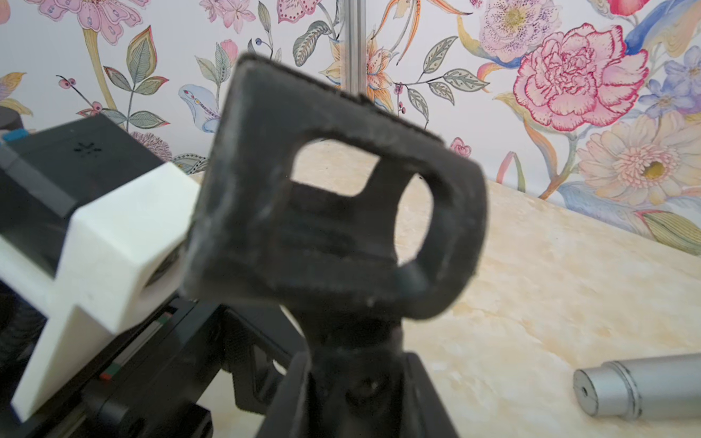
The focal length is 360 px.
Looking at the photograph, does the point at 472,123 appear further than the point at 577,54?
Yes

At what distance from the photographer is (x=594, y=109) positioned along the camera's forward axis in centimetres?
45.0

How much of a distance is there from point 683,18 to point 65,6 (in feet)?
2.516

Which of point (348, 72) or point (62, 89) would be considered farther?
point (348, 72)

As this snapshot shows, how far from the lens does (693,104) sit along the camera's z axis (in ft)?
1.229

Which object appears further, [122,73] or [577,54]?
[122,73]

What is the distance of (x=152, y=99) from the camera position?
1.876 feet

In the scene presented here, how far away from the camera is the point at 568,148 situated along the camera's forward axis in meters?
0.489

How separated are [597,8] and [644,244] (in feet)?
0.886

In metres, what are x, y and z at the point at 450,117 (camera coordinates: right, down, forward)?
(0.181, -0.174, 0.630)

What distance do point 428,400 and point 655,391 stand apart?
249 mm

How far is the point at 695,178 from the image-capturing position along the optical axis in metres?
0.395

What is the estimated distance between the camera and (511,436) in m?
0.243

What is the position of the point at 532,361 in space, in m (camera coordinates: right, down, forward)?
(0.141, 0.102, 0.288)

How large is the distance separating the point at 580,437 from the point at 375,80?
2.164 feet

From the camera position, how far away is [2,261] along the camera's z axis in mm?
95

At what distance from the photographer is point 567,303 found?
0.339 metres

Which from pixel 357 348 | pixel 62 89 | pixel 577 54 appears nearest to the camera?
pixel 357 348

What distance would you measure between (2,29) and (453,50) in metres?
0.648

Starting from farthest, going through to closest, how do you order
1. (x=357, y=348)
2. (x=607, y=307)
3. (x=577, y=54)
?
(x=577, y=54) > (x=607, y=307) > (x=357, y=348)

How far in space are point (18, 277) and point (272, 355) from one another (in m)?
0.083

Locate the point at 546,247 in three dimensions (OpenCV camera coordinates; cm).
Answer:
(22.4, 2.8, 41.0)

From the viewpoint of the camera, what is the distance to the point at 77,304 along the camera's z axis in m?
0.088
